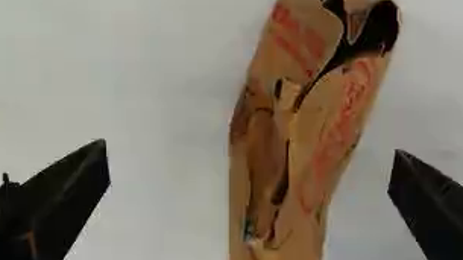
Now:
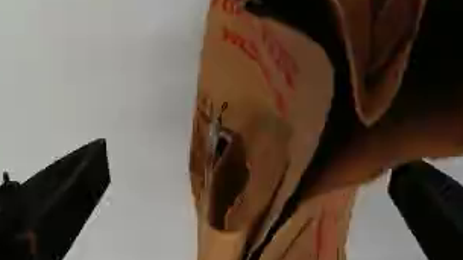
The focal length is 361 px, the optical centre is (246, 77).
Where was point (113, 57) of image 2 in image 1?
[191, 43]
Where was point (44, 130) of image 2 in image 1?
[128, 86]
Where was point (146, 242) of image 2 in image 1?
[177, 188]
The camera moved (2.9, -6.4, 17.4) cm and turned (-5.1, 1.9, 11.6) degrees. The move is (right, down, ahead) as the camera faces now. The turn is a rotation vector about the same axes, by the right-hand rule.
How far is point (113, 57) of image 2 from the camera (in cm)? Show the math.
Match in image 1: (191, 43)
Lens distortion: small
Without the rotation = (191, 43) rotated by (5.1, -1.9, -11.6) degrees = (169, 23)
Disparity in x = 169 − 113 = 56 px
Pixels from centre = 169 − 246 = -77 px
Depth = (focal length × move right − pixels from centre × move ahead) ÷ disparity = (361 × 2.9 − (-77) × 17.4) ÷ 56 = (1046.9 − (-1339.8)) ÷ 56 = 2386.7 ÷ 56 = 42.6 cm
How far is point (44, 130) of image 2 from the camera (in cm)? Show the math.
Match in image 1: (128, 86)
Lens distortion: small
Without the rotation = (128, 86) rotated by (5.1, -1.9, -11.6) degrees = (116, 79)
Disparity in x = 116 − 44 = 72 px
Pixels from centre = 116 − 246 = -130 px
Depth = (focal length × move right − pixels from centre × move ahead) ÷ disparity = (361 × 2.9 − (-130) × 17.4) ÷ 72 = (1046.9 − (-2262)) ÷ 72 = 3308.9 ÷ 72 = 46.0 cm
